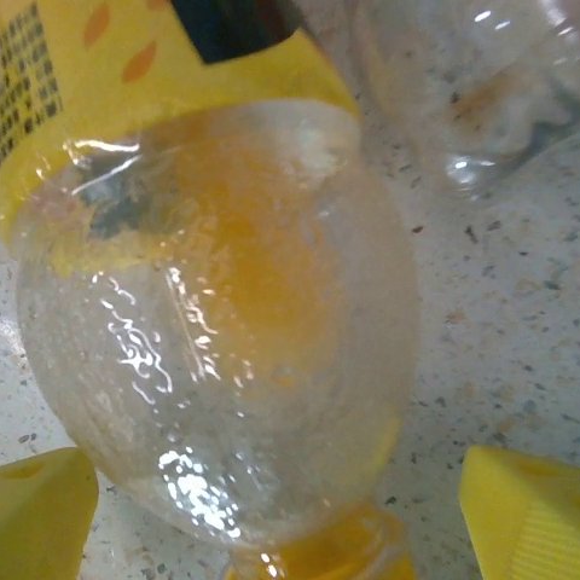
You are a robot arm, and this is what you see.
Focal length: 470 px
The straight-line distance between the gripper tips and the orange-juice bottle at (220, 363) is 4.5 cm.
